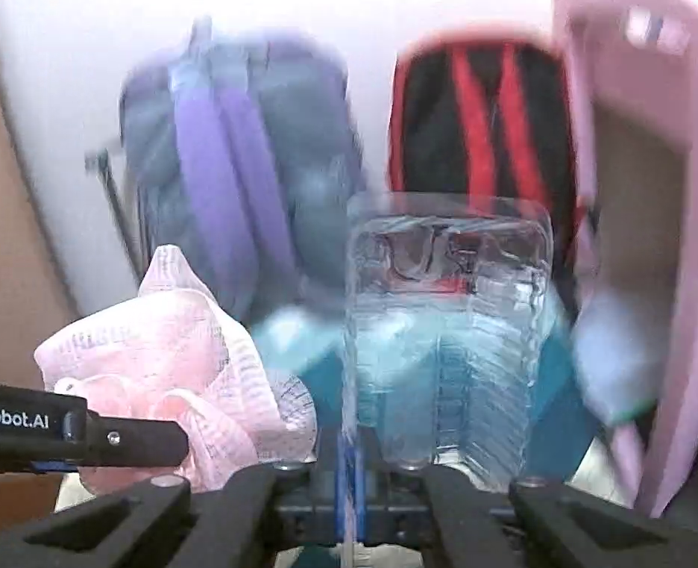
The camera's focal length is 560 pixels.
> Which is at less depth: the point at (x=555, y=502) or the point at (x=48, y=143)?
point at (x=555, y=502)
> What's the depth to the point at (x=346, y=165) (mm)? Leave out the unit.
702
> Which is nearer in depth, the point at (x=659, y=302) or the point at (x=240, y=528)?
point at (x=240, y=528)
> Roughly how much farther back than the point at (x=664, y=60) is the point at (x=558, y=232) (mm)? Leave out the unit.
309
